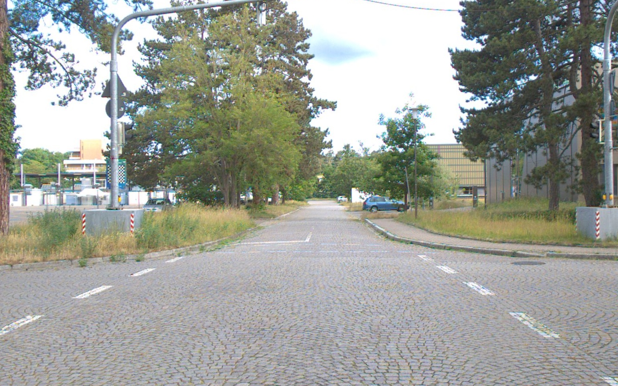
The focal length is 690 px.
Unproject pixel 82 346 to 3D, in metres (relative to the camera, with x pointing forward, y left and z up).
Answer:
(7.13, 2.33, -1.50)

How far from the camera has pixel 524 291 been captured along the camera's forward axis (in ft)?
34.6

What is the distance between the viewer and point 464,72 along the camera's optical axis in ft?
118

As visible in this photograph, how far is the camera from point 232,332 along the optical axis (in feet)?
25.2

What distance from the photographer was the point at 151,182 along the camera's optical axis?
2196 inches

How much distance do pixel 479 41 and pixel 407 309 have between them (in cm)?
3006

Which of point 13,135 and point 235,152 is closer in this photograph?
point 13,135

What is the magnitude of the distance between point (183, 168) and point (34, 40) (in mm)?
34696

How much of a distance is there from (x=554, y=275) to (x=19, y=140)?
588 inches

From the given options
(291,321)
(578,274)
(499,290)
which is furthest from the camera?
(578,274)

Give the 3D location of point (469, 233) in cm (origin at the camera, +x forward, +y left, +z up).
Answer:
(2375, -550, -133)

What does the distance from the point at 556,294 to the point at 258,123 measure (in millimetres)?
39062

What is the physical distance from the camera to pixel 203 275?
13426 millimetres

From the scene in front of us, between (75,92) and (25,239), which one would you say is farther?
(75,92)

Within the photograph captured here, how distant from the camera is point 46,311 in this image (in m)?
9.49

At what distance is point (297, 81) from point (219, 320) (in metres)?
53.1

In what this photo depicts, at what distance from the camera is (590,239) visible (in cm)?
1948

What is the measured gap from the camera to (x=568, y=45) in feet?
97.8

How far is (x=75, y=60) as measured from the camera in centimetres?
2514

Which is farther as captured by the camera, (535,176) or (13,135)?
(535,176)

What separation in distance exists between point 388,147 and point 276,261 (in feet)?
104

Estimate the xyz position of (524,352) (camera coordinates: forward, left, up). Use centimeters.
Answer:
(654, -204, -144)

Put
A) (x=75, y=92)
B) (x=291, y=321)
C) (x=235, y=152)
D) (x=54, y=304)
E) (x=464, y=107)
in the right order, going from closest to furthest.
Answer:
(x=291, y=321) < (x=54, y=304) < (x=75, y=92) < (x=464, y=107) < (x=235, y=152)
